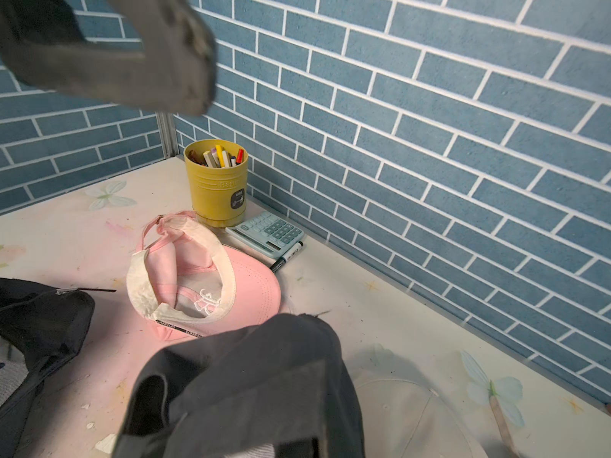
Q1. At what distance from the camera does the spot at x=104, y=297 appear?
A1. roughly 42.4 cm

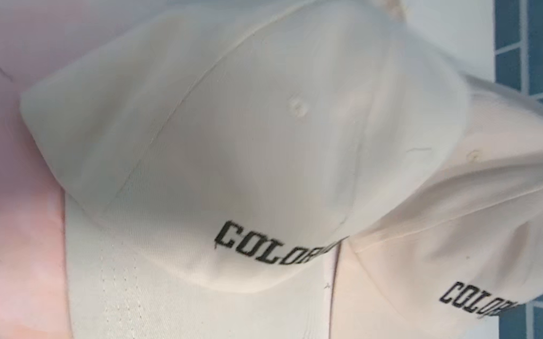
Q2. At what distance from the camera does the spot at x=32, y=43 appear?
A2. roughly 15.3 cm

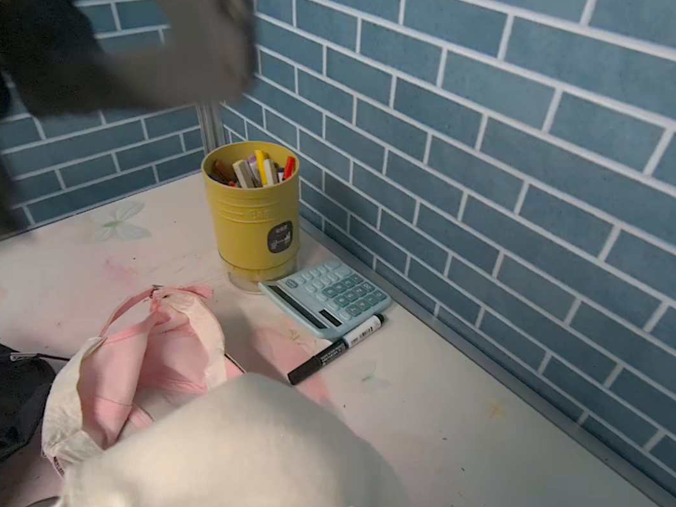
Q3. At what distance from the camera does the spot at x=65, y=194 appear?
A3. roughly 76.6 cm

